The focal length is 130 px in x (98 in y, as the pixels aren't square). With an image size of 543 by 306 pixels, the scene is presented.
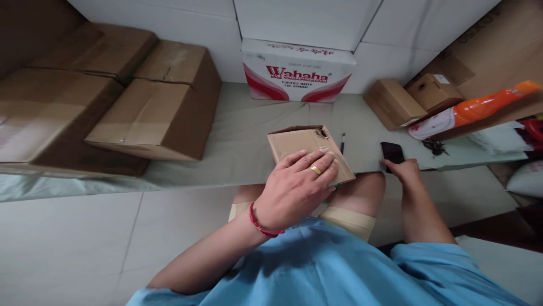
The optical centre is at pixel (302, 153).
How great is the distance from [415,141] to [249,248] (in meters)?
0.705

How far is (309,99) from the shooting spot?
21.17 inches

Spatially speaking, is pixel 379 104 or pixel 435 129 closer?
pixel 435 129

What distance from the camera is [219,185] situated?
0.373 m

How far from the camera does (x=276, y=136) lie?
0.765 feet

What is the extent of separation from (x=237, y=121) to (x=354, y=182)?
50.3 cm

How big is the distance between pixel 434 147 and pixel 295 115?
60.0cm

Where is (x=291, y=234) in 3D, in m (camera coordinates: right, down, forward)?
(-0.026, 0.252, 0.315)

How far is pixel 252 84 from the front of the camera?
449 millimetres

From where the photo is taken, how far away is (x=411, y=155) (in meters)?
0.527

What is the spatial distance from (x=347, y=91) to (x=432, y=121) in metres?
0.375

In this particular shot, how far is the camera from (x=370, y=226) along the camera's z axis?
444 millimetres

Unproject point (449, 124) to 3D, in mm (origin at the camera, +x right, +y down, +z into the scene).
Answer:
(499, -129, 457)

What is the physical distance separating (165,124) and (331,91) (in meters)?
0.506

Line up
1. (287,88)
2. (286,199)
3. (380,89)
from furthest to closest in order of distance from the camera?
(380,89) → (287,88) → (286,199)

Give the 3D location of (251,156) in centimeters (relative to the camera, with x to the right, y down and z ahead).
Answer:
(-16.0, 1.3, 41.5)

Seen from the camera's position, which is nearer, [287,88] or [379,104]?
[287,88]

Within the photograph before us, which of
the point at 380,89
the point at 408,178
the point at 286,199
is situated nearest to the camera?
the point at 286,199

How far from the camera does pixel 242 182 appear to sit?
1.258 ft

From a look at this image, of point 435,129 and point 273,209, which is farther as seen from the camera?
point 435,129

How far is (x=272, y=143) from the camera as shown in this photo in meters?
0.225

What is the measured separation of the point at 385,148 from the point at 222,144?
57.5 cm

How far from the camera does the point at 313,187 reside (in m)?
0.166
